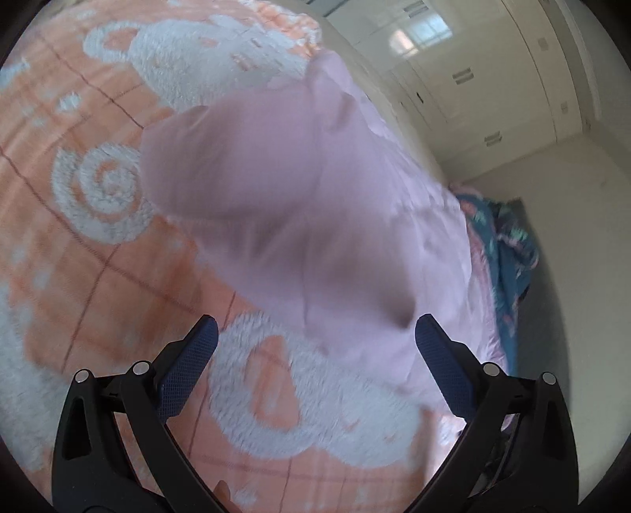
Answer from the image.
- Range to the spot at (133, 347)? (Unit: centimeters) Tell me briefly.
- The estimated depth of the spot at (133, 347) from the camera is 8.6 cm.
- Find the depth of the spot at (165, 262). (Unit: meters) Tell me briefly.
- The distance between the lens and the spot at (165, 262) is 0.113 m.
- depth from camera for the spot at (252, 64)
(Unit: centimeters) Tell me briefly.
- Along the camera's viewing axis, the spot at (252, 64) is 22.1 cm out.
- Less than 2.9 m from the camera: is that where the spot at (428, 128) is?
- yes
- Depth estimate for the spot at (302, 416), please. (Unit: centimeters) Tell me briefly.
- The depth of the spot at (302, 416) is 13.9 cm.
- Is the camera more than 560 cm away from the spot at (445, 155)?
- no
